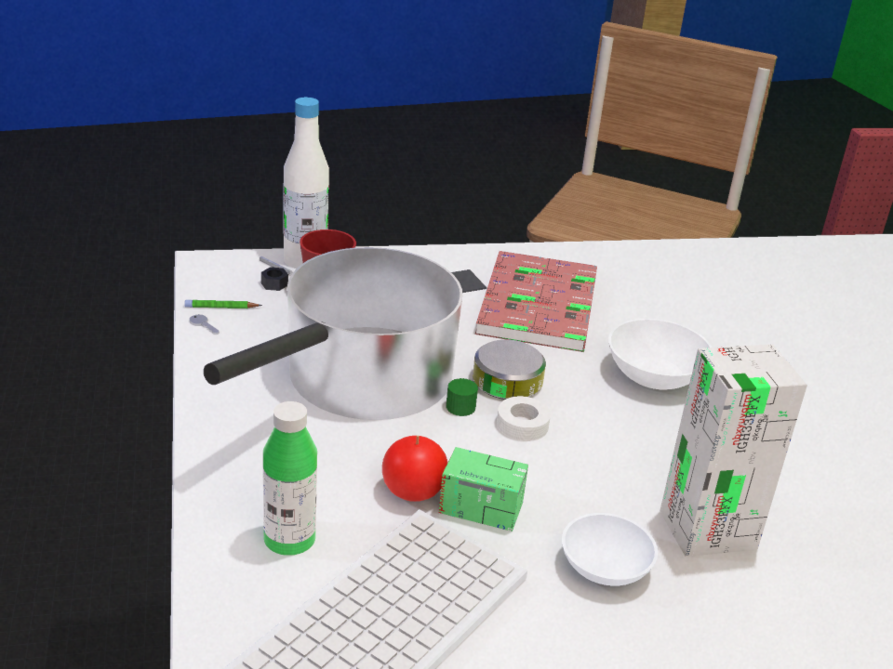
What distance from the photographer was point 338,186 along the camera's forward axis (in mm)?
3807

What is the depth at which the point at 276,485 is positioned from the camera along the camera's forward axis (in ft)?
3.360

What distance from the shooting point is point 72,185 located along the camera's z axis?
3657mm

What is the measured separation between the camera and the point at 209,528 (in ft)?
3.579

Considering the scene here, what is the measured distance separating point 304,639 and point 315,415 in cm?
34.5

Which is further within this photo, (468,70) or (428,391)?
(468,70)

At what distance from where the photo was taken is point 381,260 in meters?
1.370

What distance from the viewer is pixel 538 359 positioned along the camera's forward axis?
4.357 ft

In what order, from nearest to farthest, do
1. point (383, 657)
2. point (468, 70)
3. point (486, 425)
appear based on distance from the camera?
point (383, 657) < point (486, 425) < point (468, 70)

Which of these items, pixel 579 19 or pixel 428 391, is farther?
pixel 579 19

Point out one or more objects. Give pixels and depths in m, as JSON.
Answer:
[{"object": "bottle", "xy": [289, 482], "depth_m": 1.020}]

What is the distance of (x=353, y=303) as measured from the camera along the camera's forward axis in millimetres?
1395

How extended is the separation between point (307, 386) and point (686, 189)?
298.1 centimetres

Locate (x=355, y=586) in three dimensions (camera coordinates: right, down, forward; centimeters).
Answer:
(-8.2, 22.9, 101.6)

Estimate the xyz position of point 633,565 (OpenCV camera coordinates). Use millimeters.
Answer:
(181, 224, 1084)

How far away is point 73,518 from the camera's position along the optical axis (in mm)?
2336

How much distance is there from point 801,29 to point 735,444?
14.575 feet

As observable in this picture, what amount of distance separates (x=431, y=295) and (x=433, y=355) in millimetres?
140
